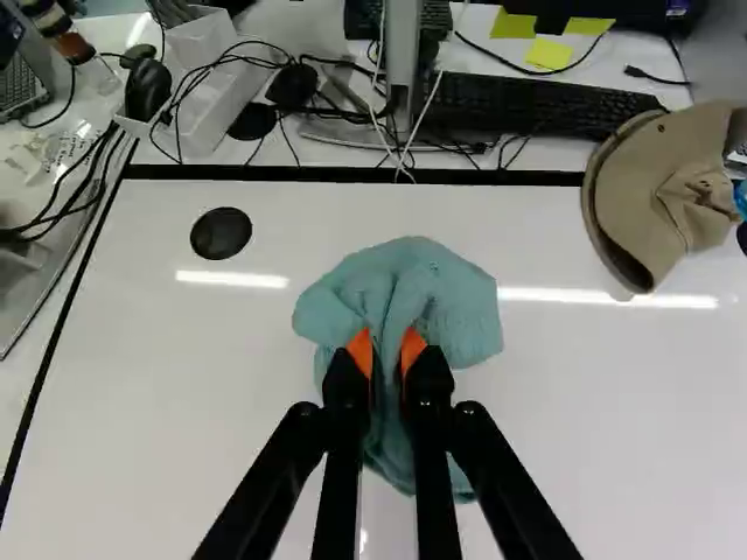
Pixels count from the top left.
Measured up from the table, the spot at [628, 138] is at 3.6 cm.
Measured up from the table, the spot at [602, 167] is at 1.5 cm.
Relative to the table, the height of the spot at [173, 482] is 0.0 cm.
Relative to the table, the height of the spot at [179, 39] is 9.5 cm.
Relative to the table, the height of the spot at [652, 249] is 3.3 cm.
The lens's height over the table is 35.7 cm.
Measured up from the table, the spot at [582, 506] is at 0.0 cm.
